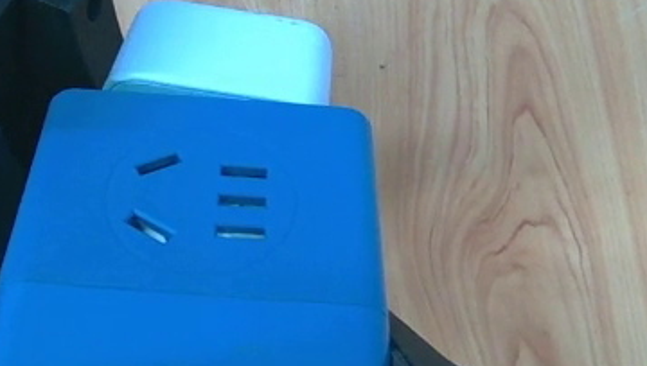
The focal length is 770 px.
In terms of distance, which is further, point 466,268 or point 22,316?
point 466,268

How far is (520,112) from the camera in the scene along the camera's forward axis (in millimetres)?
287

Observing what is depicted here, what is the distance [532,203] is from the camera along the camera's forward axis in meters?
0.288

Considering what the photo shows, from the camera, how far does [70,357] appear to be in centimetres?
10.1

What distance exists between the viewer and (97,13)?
0.178 m

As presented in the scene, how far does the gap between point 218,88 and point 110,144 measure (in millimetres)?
23

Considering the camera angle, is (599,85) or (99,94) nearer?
(99,94)

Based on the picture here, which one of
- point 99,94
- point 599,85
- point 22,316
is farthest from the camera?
point 599,85

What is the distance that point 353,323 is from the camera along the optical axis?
11.2 centimetres

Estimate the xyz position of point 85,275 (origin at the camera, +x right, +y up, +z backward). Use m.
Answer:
(-0.034, -0.013, -0.108)

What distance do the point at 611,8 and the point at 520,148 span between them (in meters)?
0.056

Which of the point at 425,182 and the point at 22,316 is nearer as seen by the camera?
the point at 22,316

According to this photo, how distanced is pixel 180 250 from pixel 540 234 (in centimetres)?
20.1

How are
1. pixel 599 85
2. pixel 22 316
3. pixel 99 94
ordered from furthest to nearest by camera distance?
1. pixel 599 85
2. pixel 99 94
3. pixel 22 316

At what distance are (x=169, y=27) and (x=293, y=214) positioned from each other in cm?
4.6

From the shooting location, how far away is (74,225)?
0.112 metres

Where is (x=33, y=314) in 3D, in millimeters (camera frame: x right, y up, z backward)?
(-41, -18, -104)

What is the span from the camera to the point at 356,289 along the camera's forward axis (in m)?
0.115

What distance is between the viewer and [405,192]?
0.292 metres

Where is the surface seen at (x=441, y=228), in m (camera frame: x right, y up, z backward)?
(0.042, -0.017, -0.291)

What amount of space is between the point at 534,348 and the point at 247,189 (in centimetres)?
20.0

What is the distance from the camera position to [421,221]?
29.2 centimetres
